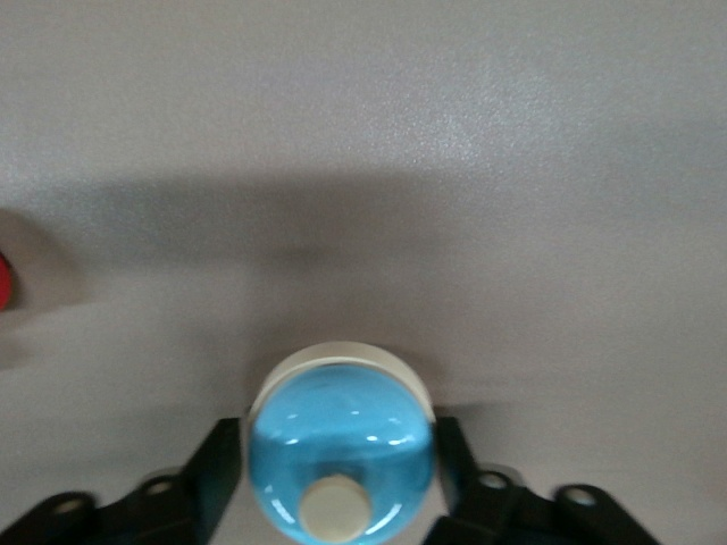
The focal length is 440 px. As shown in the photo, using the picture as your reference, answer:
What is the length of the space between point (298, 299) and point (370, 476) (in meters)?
0.060

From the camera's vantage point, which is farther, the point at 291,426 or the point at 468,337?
the point at 468,337

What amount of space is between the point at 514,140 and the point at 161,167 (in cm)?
11.1

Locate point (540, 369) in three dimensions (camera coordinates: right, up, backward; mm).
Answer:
(61, -33, -152)

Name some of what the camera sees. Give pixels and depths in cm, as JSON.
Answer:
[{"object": "blue bell", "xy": [341, 444], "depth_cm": 12.3}]

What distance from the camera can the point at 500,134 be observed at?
13.6 cm

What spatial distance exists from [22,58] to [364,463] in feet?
0.519

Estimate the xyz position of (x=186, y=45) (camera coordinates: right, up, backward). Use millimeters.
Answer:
(-54, 69, -131)

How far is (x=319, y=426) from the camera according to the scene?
4.87 inches

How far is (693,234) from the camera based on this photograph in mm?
142

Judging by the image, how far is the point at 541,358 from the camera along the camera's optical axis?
0.152m

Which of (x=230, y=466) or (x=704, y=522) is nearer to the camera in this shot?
(x=230, y=466)

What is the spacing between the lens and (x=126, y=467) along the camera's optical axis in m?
0.163

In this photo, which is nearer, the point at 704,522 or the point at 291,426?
the point at 291,426

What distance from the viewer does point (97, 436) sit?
16.0 centimetres

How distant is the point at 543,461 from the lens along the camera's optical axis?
0.527 feet

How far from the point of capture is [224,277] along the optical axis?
147mm

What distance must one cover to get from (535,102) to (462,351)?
0.083m
